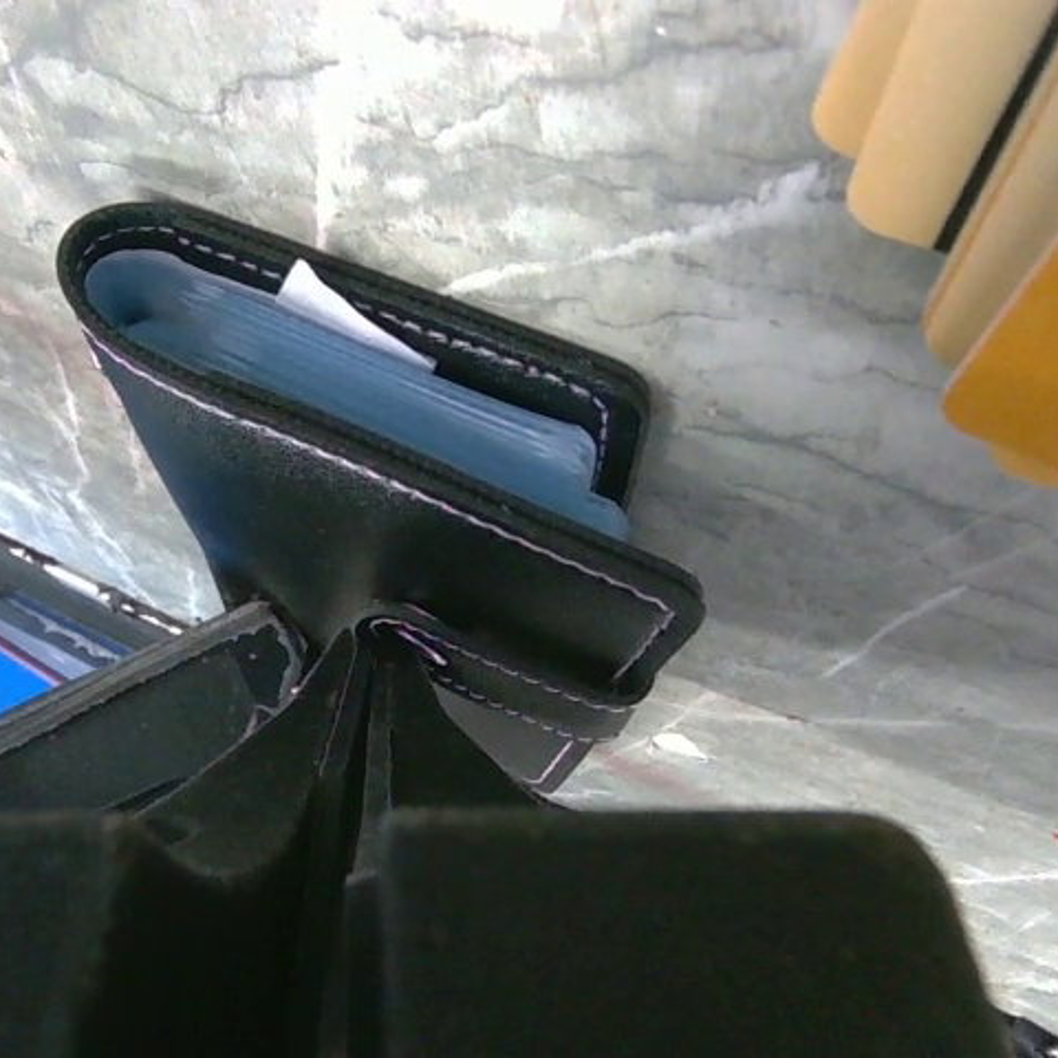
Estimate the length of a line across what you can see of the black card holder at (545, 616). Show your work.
Real size: about 7.6 cm
Edges: (86, 335), (702, 608)
Size in pixels = sqrt((702 - 86)^2 + (608 - 335)^2) = 674 px
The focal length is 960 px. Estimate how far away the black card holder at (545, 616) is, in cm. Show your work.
Depth = focal length * real size / size in pixels = 960 * 7.6 / 674 = 10.8 cm
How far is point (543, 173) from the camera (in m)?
0.08
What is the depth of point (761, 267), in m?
0.08
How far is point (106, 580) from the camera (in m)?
0.30
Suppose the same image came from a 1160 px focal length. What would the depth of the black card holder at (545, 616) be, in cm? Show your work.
Depth = focal length * real size / size in pixels = 1160 * 7.6 / 674 = 13.1 cm
